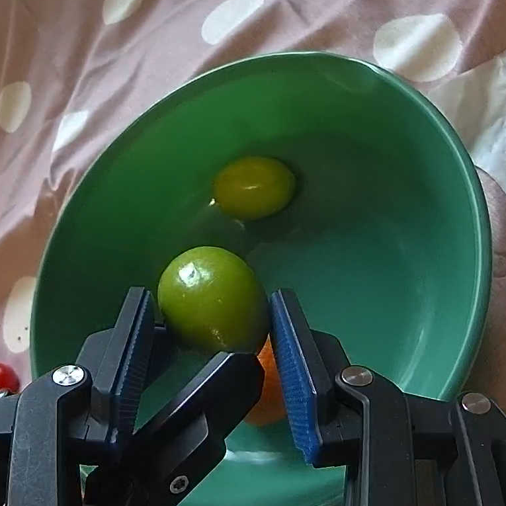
[request] Relative to the yellow-green lemon, does the lime belong to the foreground or the background of the shot?
[A] the background [B] the foreground
[reply] B
[request] Would an on-camera flash light the lime more strongly than the yellow-green lemon?
[A] no [B] yes
[reply] B
[request] To move the green bowl located at x=465, y=165 to the centre of the picture, should it be slid right or left?
[A] right [B] left
[reply] B
